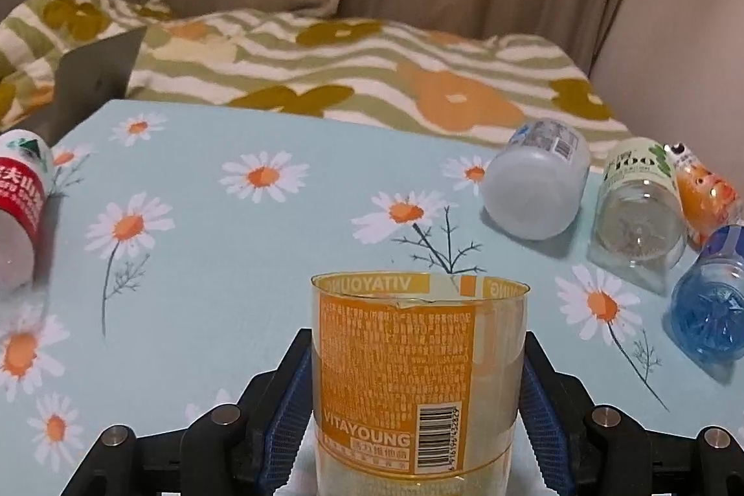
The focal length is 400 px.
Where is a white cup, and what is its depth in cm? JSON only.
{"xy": [537, 184], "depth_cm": 21.8}
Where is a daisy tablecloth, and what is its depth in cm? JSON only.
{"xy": [226, 243], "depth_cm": 20.1}
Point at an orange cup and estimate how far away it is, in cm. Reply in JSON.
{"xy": [706, 194], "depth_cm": 26.2}
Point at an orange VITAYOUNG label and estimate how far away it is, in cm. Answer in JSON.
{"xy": [417, 424], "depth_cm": 7.8}
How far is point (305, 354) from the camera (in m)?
0.098
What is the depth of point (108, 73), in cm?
57.1
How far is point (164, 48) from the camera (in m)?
0.785
